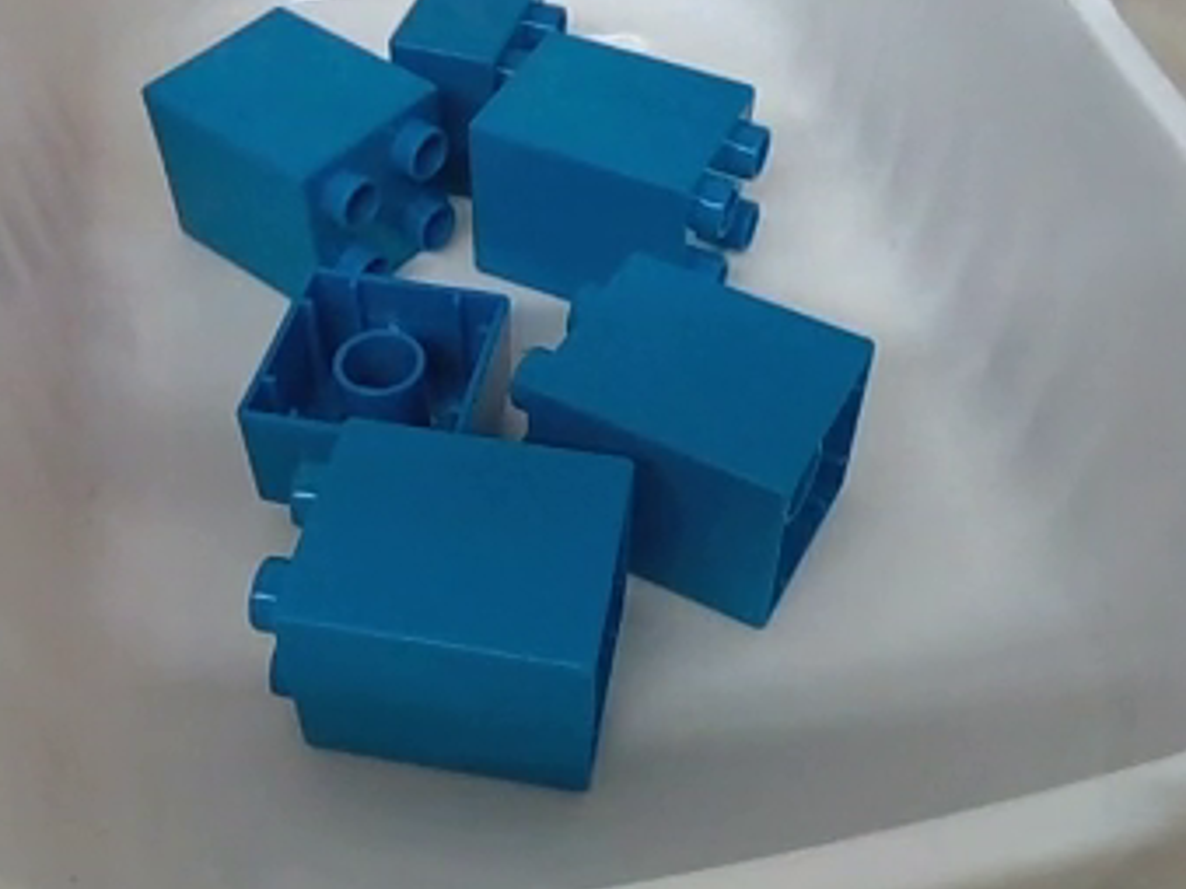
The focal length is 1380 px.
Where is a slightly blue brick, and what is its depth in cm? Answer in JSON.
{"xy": [306, 152], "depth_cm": 21.8}
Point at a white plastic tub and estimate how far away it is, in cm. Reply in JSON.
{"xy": [1114, 582], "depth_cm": 18.6}
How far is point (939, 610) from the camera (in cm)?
20.0
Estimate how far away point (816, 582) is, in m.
0.203
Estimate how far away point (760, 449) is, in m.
0.180
